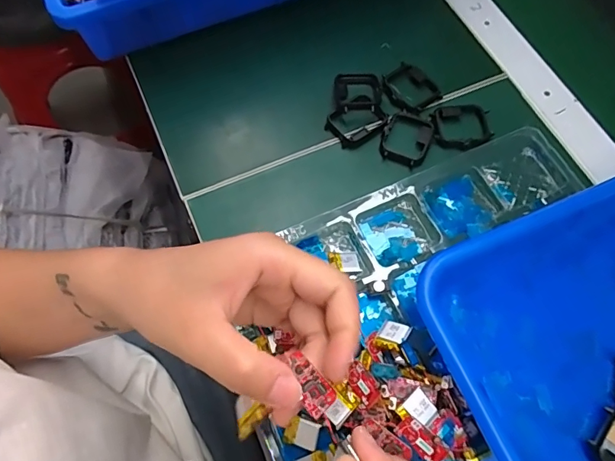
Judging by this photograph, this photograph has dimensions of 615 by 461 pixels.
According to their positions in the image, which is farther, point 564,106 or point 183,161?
point 183,161

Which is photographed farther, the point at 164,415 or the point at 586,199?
the point at 164,415

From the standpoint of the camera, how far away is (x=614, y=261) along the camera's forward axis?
0.289m

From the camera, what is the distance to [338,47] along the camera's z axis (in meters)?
0.451

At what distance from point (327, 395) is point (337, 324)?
0.030 m

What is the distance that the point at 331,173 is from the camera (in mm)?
358

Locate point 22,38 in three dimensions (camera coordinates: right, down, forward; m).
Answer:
(-0.543, -0.366, 0.856)

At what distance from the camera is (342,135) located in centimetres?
35.9

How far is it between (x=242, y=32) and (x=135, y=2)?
0.347 ft

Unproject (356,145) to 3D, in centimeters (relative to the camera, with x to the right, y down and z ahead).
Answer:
(3.9, -6.8, 35.8)

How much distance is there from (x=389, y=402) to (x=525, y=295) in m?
0.108

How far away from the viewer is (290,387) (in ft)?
0.565

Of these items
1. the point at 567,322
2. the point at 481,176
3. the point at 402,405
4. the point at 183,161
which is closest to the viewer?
the point at 402,405

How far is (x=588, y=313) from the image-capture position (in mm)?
276

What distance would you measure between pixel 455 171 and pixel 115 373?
1.089 ft

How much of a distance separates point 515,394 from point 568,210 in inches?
4.62

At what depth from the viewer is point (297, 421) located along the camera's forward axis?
262 millimetres

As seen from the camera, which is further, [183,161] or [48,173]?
[48,173]

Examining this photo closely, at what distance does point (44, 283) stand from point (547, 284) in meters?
0.298

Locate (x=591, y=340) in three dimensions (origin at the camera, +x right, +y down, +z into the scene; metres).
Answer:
(0.174, 0.068, 0.271)

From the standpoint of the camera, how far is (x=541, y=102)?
1.238 feet

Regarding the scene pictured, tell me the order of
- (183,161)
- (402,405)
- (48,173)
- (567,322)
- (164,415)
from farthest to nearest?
(48,173), (183,161), (164,415), (567,322), (402,405)

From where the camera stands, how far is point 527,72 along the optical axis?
15.24 inches
